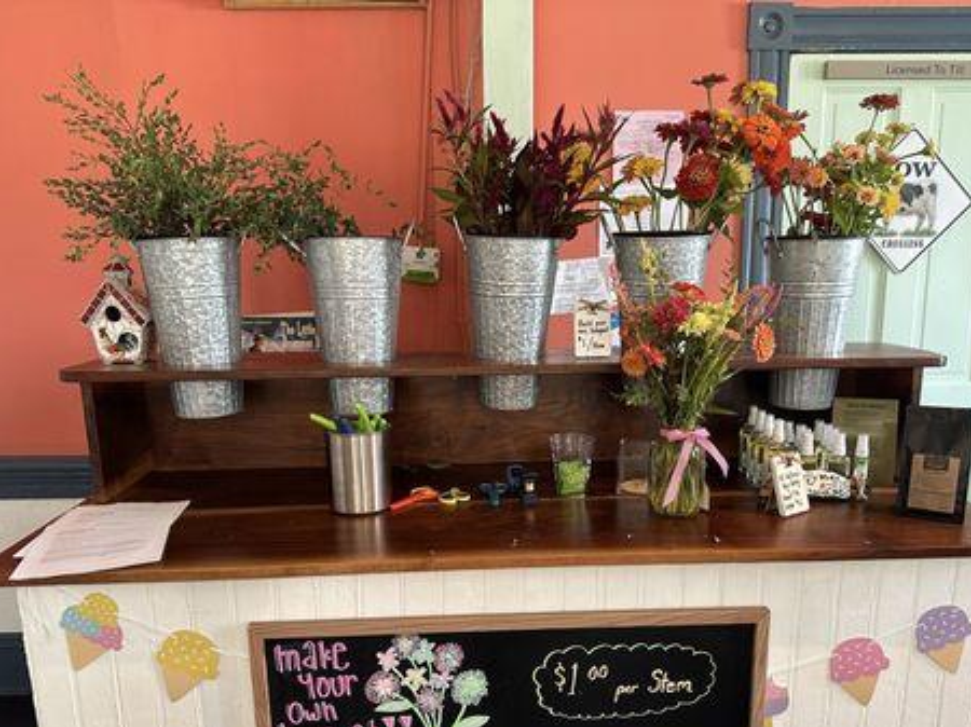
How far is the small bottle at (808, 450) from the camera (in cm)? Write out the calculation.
Edges: (803, 424), (810, 470)
Physical span ≈ 9.0 cm
Span in pixels = √((810 − 803)² + (470 − 424)²) = 47 px
Focal length ≈ 820 px
Depth = focal length × physical span ÷ span in pixels = 820 × 9.0 ÷ 47 = 157.0 cm
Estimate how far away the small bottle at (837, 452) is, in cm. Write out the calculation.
Edges: (837, 428), (837, 473)
Physical span ≈ 8.9 cm
Span in pixels = 473 − 428 = 45 px
Depth = focal length × physical span ÷ span in pixels = 820 × 8.9 ÷ 45 = 162.2 cm
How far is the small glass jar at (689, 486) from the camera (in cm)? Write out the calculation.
Edges: (677, 442), (677, 517)
Physical span ≈ 14.1 cm
Span in pixels = 517 − 442 = 75 px
Depth = focal length × physical span ÷ span in pixels = 820 × 14.1 ÷ 75 = 154.2 cm
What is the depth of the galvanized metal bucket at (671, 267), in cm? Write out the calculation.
Edges: (611, 248), (710, 248)
Physical span ≈ 18.4 cm
Span in pixels = 710 − 611 = 99 px
Depth = focal length × physical span ÷ span in pixels = 820 × 18.4 ÷ 99 = 152.4 cm
